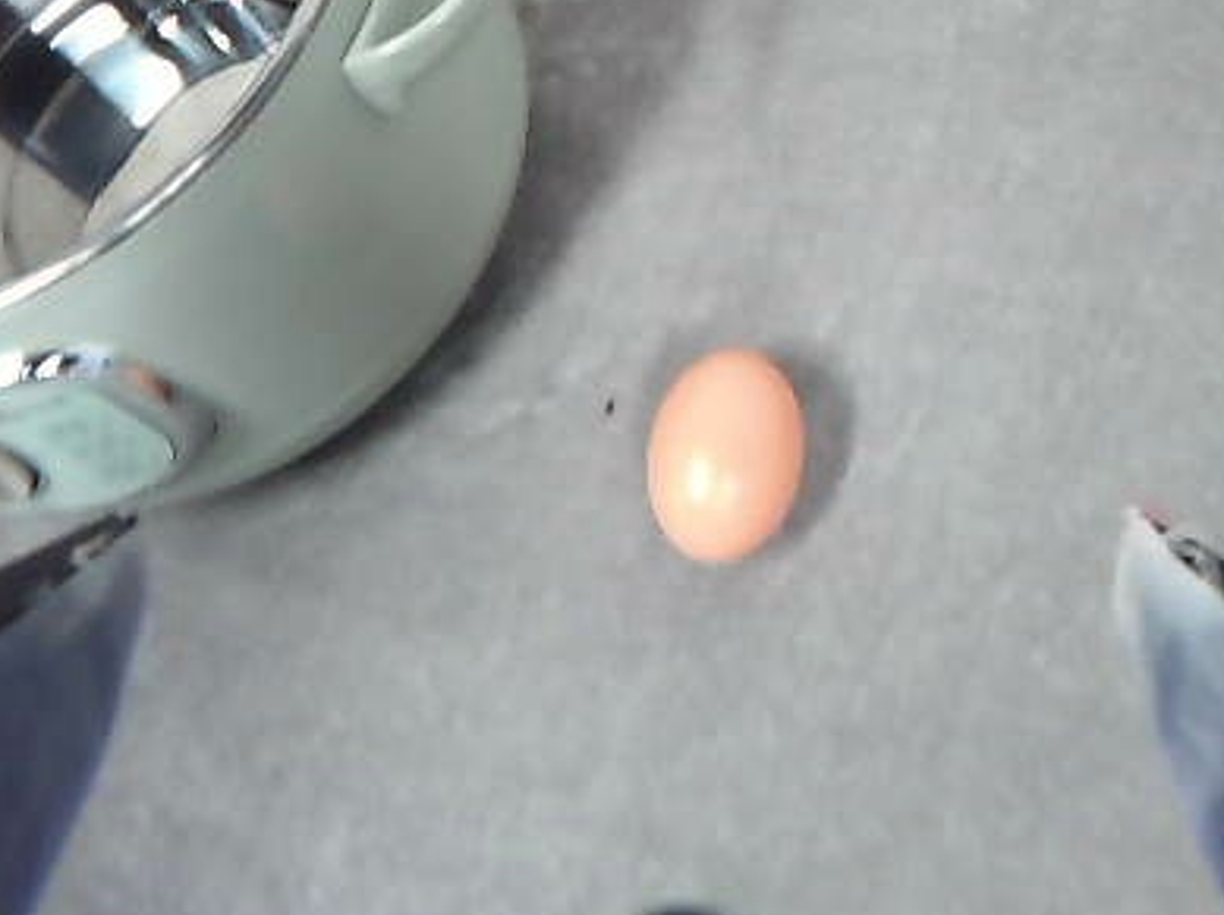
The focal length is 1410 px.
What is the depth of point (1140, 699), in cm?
11.7
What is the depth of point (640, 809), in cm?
37.2
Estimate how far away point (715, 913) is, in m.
0.355
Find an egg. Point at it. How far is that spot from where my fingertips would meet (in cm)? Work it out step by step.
Where the fingertips would meet: at (665, 552), depth ≈ 13.4 cm
Egg: at (728, 422), depth ≈ 37.8 cm
Ahead = object depth − fingertip depth = 37.8 − 13.4 = 24.4 cm
Right of the fingertips ≈ 1.6 cm
Down from the fingertips ≈ 1.3 cm
Distance = √(ahead² + right² + down²) = √(24.4² + 1.6² + 1.3²) = 24.5 cm
